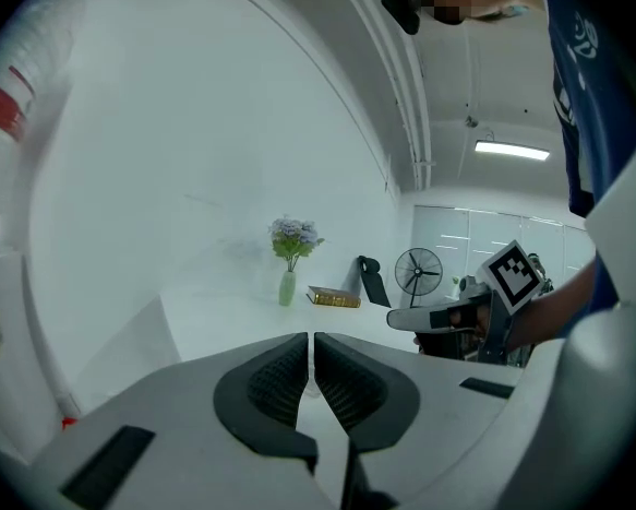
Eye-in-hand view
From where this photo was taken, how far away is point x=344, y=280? approx. 138.4 cm
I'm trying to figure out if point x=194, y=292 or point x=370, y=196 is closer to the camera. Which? point x=194, y=292
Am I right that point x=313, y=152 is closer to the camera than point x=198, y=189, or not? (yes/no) no
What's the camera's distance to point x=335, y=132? approx. 100.5 cm
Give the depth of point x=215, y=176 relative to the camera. approx. 46.4 cm
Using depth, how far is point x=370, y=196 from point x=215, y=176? approx. 154.7 cm
